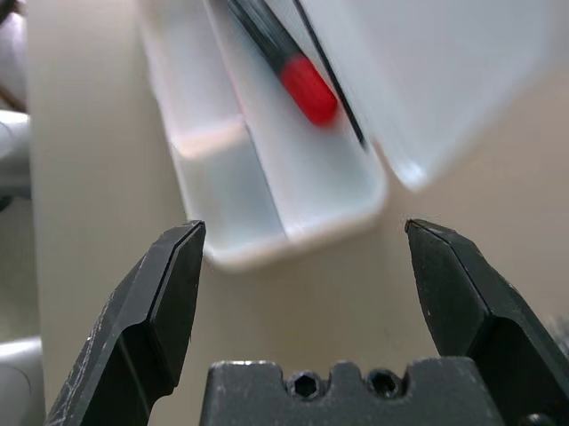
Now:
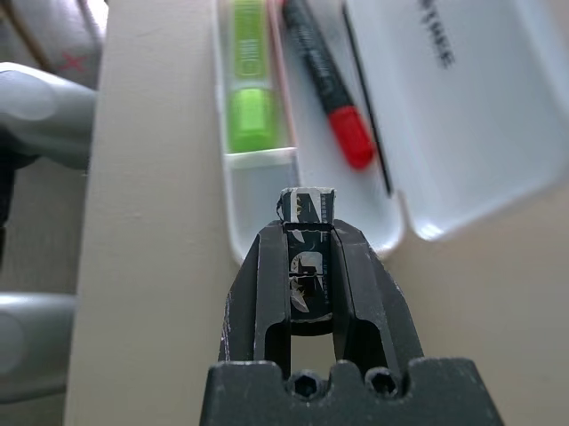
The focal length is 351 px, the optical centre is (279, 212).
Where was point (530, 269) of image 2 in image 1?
[546, 195]
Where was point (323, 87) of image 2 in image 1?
[267, 46]
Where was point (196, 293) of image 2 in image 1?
hidden
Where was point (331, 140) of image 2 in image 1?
[287, 102]
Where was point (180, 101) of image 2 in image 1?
[119, 101]
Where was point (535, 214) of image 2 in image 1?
[539, 131]
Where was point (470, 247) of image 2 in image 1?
[471, 185]
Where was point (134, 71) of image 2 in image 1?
[64, 81]
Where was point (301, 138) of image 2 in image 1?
[254, 108]
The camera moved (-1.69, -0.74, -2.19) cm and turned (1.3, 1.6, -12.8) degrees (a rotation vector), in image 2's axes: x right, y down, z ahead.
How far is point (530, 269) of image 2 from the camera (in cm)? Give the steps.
Same point in image 1: (546, 195)
Lens distortion: small
Without the rotation = (546, 195) rotated by (-1.3, -1.6, 12.8) degrees = (528, 261)
Parallax in y = 261 − 269 = -8 px, too small to triangulate
Depth ≈ 16.6 cm
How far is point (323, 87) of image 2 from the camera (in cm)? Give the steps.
Same point in image 1: (267, 46)
Lens distortion: small
Without the rotation = (267, 46) rotated by (-1.3, -1.6, 12.8) degrees = (293, 56)
Parallax in y = 56 − 87 = -31 px
Pixels from centre = 56 − 212 = -156 px
Depth = (focal length × move down − pixels from centre × move ahead) ÷ parallax = (351 × (-0.74) − (-156) × (-2.19)) ÷ (-31) = (-259.74 − 341.64) ÷ (-31) = -601.38 ÷ (-31) = 19.4 cm
